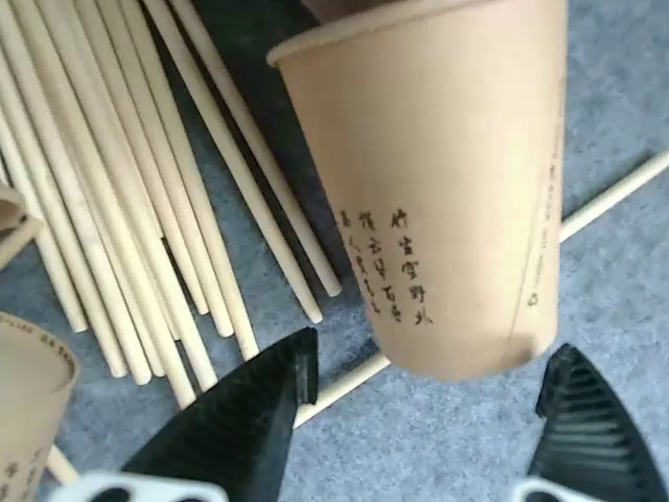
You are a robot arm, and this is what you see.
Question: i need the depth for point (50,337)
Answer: 148 mm

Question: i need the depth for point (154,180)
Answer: 146 mm

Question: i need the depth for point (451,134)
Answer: 93 mm

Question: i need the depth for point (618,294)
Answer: 182 mm

